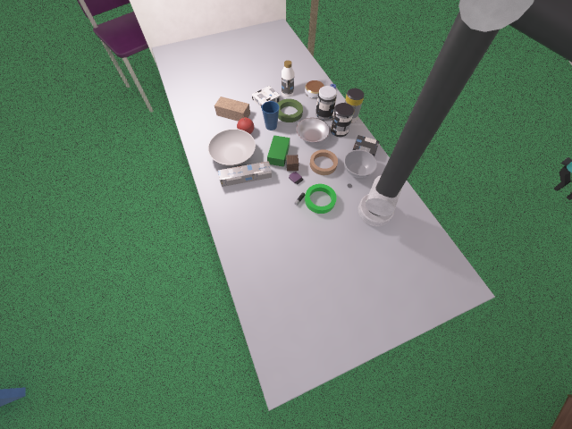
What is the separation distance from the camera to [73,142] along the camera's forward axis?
2.02 meters

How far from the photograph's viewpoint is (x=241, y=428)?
1.24 metres

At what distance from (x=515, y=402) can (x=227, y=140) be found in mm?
1727

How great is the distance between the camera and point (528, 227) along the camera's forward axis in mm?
1728

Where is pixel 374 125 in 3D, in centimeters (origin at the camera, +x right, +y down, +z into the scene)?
(66.9, -66.9, 212.8)

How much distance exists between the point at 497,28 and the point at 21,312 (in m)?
2.12

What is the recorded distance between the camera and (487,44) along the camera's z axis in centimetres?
43.8

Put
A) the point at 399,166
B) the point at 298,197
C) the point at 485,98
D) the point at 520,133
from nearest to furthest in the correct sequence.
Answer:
the point at 399,166 → the point at 298,197 → the point at 520,133 → the point at 485,98

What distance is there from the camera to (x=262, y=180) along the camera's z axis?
3.340 ft

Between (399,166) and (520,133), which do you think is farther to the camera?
(520,133)

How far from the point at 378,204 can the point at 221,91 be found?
0.86m

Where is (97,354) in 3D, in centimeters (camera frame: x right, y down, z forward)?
(-91.5, 68.0, 137.5)

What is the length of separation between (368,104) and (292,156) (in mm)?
1528

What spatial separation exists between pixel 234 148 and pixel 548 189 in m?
2.08

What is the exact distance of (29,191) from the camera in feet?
5.97

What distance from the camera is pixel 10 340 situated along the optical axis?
4.599 ft

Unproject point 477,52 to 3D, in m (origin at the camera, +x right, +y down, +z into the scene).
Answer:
(0.303, -0.256, 0.446)

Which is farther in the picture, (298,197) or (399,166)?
(298,197)

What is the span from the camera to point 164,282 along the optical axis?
1.54m

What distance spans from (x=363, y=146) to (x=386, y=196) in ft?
1.05

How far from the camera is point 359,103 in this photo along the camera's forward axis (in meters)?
1.07

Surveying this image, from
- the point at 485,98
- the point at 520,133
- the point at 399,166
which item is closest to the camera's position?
the point at 399,166

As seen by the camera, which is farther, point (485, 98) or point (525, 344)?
point (485, 98)
